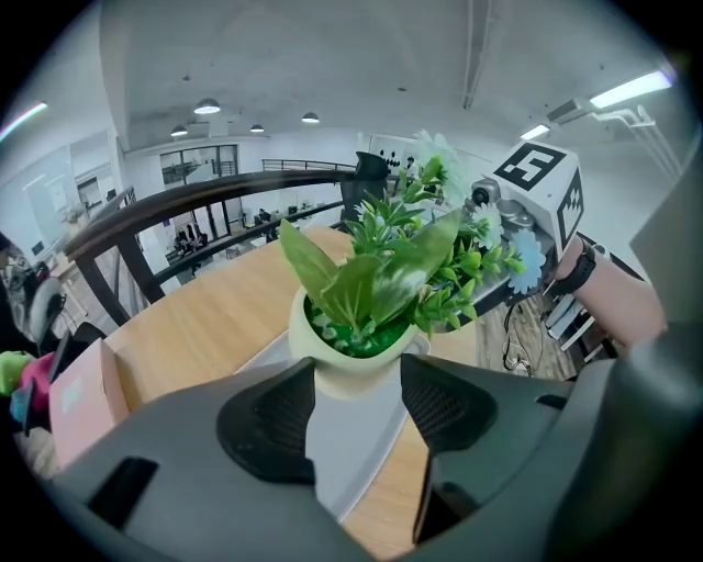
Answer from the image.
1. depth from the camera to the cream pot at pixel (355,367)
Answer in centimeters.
That's 8.0 cm.
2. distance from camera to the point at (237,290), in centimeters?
Somewhere near 40.9 cm.
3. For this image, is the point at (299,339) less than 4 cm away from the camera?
No.
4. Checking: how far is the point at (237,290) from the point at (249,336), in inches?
About 6.6 in apart.
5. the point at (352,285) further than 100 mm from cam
No.
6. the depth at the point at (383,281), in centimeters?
8.3 cm, roughly.
